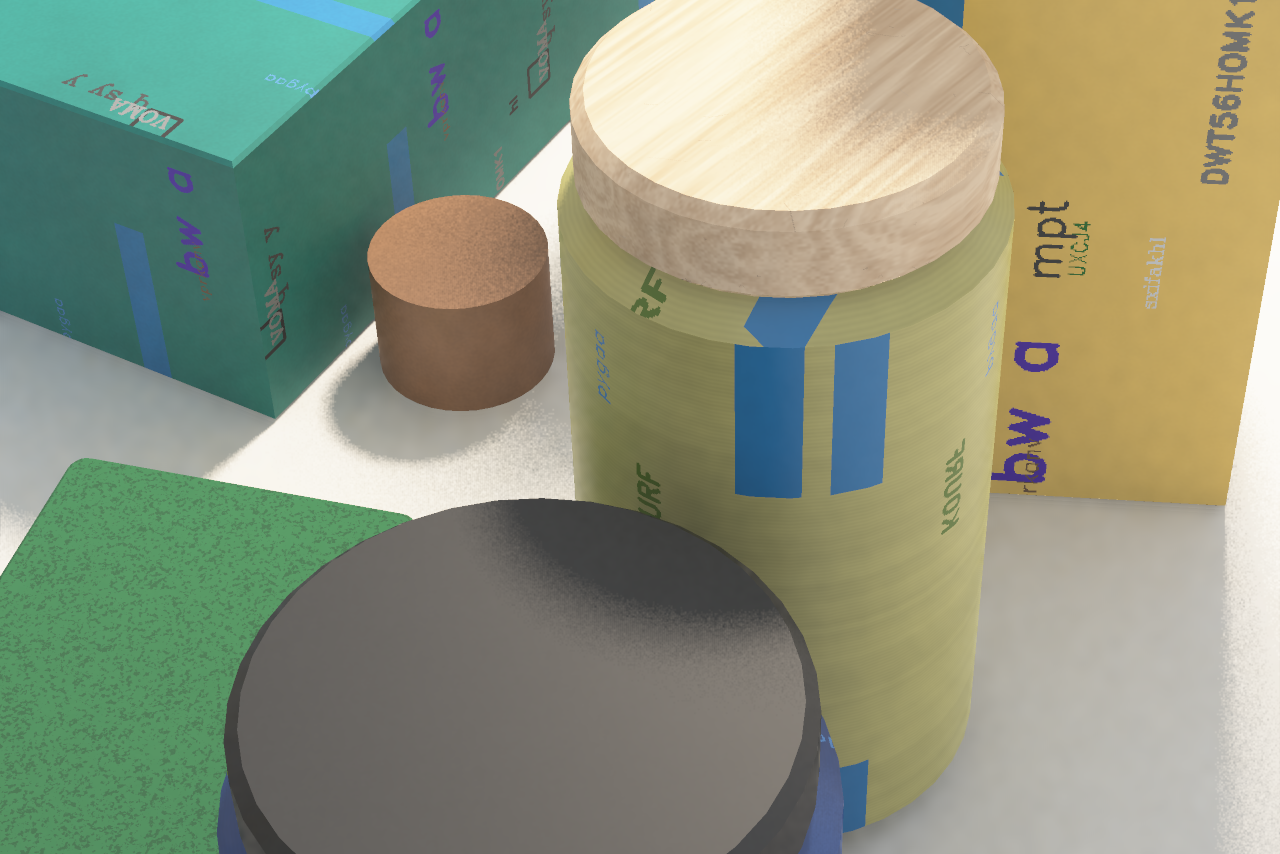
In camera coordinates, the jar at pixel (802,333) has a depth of 13.8 inches.
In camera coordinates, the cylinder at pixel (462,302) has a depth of 19.5 inches.
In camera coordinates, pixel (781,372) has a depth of 14.0 inches.
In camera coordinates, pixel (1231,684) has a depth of 17.9 inches.
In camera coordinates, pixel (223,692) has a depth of 16.8 inches.
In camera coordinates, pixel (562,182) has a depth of 14.9 inches.
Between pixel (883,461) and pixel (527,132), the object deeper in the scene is pixel (527,132).
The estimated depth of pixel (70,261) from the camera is 20.2 inches.
